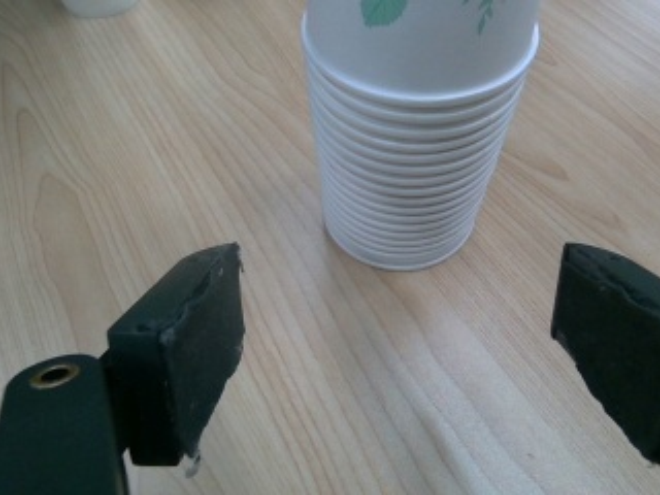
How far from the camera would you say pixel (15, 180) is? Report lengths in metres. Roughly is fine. Pixel (15, 180) sits about 0.24 m away.
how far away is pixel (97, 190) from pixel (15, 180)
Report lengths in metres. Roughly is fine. I'd say 0.05 m.
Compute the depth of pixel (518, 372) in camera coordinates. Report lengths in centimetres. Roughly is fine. The camera is 17 cm from pixel (518, 372).
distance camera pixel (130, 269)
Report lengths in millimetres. It's 208 mm away.
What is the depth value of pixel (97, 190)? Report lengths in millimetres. Maybe 234 mm.
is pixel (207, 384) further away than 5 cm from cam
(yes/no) yes
